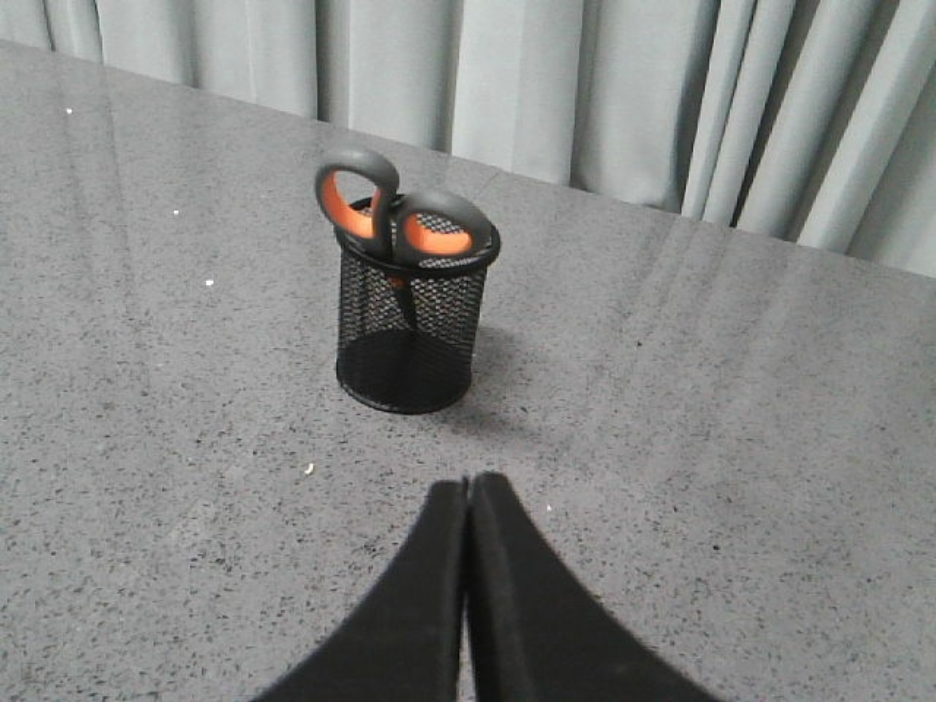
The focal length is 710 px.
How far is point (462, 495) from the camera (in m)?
0.104
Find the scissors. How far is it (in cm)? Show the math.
Location: (420, 230)
Edge pixels: (323, 163), (439, 264)
Size in pixels = √((439 - 323)² + (264 - 163)²) = 154 px
True size ≈ 6.9 cm
Distance = focal length × true size / size in pixels = 710 × 6.9 / 154 = 31.8 cm
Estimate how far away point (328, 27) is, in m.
0.742
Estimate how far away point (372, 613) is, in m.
0.075
